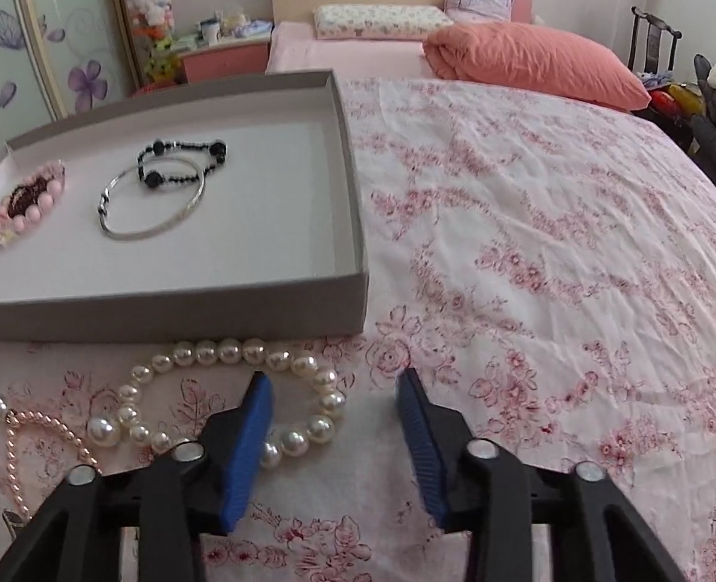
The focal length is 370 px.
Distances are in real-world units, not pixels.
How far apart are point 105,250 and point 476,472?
0.198m

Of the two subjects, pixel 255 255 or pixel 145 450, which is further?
pixel 255 255

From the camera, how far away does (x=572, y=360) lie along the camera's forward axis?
0.136 m

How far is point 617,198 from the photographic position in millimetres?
213

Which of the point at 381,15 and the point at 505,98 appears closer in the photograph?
the point at 505,98

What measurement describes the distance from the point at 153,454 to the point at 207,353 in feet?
0.145

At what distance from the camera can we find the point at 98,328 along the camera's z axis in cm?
12.1

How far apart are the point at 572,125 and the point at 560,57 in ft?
2.822

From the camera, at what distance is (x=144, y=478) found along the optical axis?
2.44 inches

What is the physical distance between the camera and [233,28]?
1.488 metres

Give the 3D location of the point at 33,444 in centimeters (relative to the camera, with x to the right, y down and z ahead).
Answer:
(-13.4, 6.5, 10.1)

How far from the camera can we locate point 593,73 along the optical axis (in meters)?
0.825

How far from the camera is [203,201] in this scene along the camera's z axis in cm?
19.0

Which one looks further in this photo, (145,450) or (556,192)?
(556,192)

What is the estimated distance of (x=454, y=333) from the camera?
0.144m

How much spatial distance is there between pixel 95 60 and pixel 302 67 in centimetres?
115.2

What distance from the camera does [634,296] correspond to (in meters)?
0.158

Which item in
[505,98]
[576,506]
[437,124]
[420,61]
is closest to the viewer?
[576,506]

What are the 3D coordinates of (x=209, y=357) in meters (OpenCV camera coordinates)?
(-0.055, 0.025, 0.131)

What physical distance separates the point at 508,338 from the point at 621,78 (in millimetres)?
1255

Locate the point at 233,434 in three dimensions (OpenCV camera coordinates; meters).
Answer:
(-0.030, 0.035, 0.083)

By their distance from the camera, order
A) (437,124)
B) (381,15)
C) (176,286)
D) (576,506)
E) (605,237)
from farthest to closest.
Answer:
1. (381,15)
2. (437,124)
3. (605,237)
4. (176,286)
5. (576,506)

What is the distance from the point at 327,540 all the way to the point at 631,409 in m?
0.129
